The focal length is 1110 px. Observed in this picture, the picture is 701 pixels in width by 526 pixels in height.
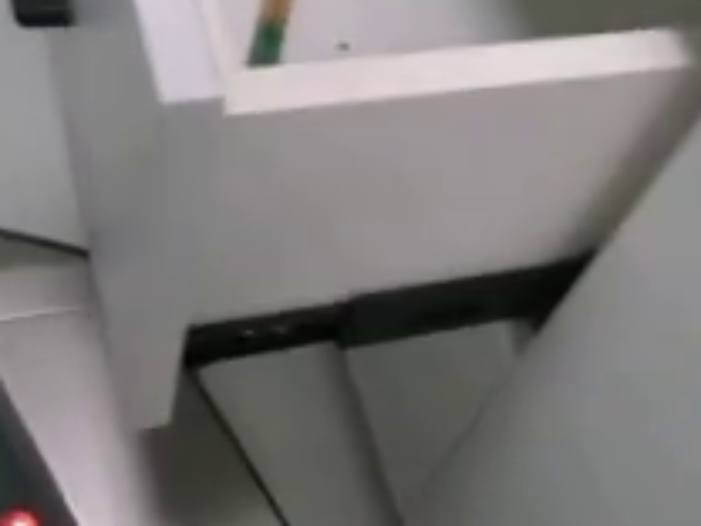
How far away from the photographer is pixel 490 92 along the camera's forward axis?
0.351m

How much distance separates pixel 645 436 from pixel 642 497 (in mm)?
25

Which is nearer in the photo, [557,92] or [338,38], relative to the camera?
[557,92]

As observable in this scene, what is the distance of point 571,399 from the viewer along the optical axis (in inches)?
17.74

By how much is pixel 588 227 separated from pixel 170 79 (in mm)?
214

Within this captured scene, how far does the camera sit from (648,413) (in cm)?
39.8

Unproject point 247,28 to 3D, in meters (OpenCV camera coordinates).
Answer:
(-0.051, -0.113, 0.529)

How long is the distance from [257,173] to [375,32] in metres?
0.209

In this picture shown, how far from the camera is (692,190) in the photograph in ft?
1.181

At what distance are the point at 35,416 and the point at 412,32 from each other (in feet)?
0.865

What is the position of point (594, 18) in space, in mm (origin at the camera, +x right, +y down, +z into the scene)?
(123, -124, 563)

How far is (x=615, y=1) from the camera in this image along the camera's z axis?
569 millimetres

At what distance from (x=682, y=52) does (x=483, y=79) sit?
2.92 inches

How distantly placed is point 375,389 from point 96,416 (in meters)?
0.207

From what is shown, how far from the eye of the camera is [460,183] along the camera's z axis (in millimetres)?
390

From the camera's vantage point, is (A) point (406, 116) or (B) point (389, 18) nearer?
(A) point (406, 116)

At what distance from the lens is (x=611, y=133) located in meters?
0.391

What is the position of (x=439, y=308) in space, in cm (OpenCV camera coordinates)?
(3.7, 2.0, 46.8)

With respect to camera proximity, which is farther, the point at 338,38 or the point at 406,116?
the point at 338,38

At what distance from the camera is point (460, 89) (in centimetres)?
34.5

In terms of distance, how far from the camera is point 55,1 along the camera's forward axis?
42.1 cm
